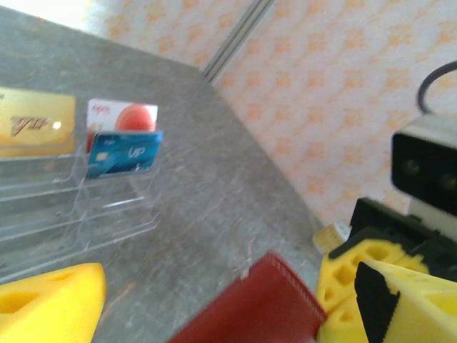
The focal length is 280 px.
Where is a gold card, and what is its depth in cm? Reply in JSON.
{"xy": [37, 121], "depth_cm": 24.1}
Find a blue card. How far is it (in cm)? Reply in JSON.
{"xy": [118, 153], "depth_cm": 30.4}
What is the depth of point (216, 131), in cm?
67.5
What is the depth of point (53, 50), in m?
0.477
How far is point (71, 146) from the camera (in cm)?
27.1
